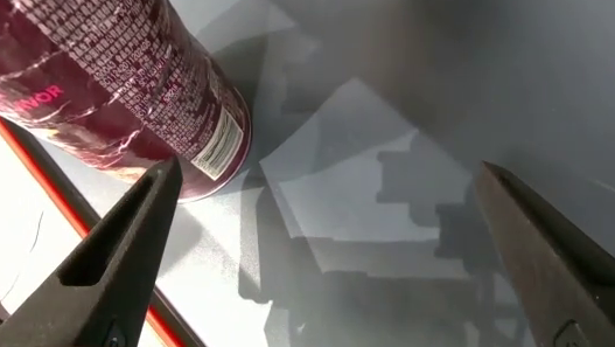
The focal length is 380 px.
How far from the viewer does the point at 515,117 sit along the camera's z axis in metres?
0.20

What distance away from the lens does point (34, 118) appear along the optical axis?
9.0 centimetres

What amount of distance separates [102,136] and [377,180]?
0.13 metres

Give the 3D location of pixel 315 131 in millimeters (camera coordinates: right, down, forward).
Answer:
(4, -22, 200)

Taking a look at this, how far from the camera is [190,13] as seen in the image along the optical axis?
22.4 centimetres

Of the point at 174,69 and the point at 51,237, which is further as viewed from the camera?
the point at 51,237

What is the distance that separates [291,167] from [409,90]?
2.96 inches

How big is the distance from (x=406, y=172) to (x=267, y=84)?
87 millimetres

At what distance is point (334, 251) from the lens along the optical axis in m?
0.18

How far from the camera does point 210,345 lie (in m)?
0.17

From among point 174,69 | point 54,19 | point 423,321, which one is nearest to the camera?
point 54,19

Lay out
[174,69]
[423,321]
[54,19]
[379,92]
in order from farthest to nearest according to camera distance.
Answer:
[379,92], [423,321], [174,69], [54,19]

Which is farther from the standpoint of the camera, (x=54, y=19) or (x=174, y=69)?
(x=174, y=69)

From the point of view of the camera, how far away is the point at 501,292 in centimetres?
17.4

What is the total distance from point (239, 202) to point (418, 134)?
0.10 metres

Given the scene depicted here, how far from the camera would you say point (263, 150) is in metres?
0.20

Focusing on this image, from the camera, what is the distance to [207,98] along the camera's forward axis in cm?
13.6

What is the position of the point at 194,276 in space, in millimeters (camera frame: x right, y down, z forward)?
(-55, 50, 182)

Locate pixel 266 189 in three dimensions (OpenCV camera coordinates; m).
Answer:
(-0.021, 0.008, 0.192)

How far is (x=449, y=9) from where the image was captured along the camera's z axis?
217mm

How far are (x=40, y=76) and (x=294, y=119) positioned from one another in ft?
0.44

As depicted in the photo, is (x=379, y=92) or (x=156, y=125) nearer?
(x=156, y=125)

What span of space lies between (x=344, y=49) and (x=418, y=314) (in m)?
0.14
